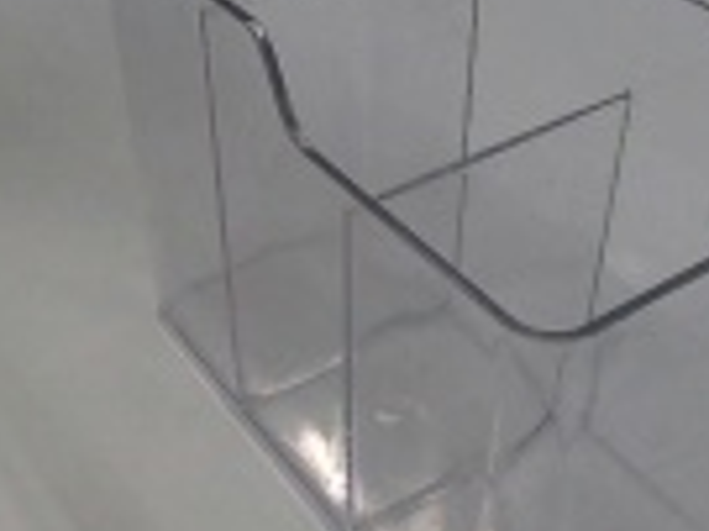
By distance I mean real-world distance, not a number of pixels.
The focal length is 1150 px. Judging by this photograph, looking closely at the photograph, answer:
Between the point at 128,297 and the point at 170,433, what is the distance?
47mm

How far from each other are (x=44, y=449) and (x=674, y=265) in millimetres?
132

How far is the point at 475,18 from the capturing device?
0.22 m

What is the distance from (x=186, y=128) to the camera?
207 millimetres

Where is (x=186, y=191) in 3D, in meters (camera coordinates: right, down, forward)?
(-0.033, -0.014, 0.220)

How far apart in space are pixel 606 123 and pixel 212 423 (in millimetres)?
106

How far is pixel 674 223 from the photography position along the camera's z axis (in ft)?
0.65

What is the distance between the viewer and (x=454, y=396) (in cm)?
16.0

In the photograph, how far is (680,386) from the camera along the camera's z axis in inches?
6.45

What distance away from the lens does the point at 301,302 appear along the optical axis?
0.631 feet

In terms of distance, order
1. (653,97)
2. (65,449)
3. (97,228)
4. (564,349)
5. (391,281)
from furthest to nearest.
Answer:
1. (97,228)
2. (65,449)
3. (653,97)
4. (391,281)
5. (564,349)

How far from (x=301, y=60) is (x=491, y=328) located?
81 mm

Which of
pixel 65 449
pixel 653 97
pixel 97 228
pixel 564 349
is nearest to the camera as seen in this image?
pixel 564 349

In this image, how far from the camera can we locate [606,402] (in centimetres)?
15.4

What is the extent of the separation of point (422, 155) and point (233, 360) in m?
0.06

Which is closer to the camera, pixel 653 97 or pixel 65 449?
pixel 653 97

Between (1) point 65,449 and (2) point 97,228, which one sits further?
(2) point 97,228

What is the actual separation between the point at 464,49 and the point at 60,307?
0.381 ft

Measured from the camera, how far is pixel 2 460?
0.23m

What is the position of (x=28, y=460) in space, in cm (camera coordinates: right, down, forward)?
(-6.8, 4.1, 23.6)

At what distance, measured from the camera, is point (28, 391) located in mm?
251

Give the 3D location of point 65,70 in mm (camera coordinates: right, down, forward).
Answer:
(-92, -62, 358)

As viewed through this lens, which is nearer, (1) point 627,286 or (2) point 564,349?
(2) point 564,349
